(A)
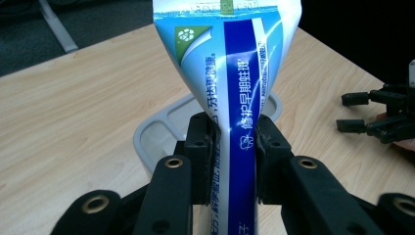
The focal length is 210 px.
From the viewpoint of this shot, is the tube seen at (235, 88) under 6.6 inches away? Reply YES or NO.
YES
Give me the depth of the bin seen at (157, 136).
Approx. 7.8 inches
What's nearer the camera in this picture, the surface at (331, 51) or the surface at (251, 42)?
The surface at (251, 42)
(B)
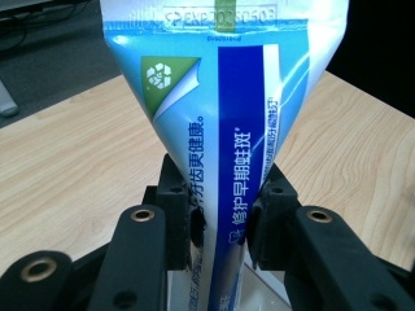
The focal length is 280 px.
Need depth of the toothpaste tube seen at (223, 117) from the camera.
Approx. 3.0 inches
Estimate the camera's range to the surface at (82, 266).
Approx. 2.5 inches
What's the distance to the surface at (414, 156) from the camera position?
Approx. 14.6 inches
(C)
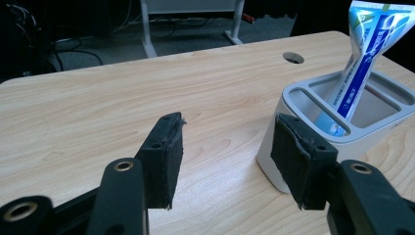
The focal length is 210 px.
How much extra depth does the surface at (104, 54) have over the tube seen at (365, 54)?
Approx. 51.0 inches
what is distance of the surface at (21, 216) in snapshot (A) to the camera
Approx. 9.3 inches
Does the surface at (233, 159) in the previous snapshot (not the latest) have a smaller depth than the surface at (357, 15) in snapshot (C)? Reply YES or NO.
YES
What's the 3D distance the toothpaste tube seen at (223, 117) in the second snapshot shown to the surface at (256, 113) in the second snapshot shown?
Approx. 0.3 inches
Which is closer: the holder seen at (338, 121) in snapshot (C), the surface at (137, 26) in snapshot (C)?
The holder seen at (338, 121) in snapshot (C)
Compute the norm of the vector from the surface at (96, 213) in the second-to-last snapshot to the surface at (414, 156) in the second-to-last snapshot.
Approx. 15.2 inches
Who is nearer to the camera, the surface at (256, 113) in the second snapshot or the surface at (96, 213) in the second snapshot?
The surface at (256, 113) in the second snapshot
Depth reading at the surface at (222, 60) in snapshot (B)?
Approx. 2.9 inches
